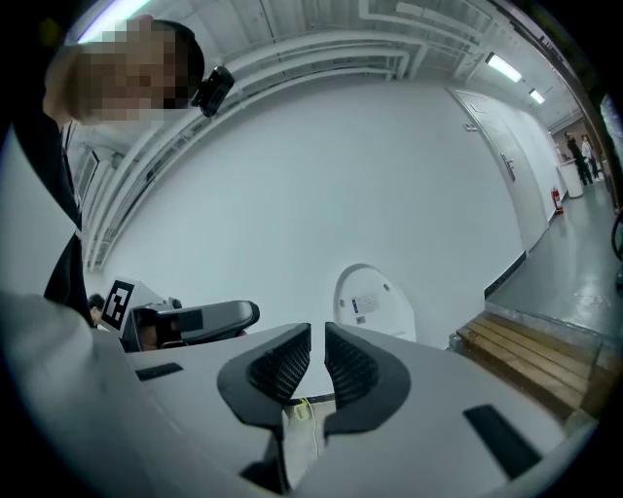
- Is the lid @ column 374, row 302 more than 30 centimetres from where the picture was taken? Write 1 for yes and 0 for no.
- 1
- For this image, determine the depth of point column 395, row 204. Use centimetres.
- 84.2 centimetres
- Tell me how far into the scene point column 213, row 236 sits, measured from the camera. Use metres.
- 0.988 metres
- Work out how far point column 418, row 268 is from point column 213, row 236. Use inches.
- 57.0 inches
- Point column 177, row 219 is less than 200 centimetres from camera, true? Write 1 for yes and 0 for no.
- 1
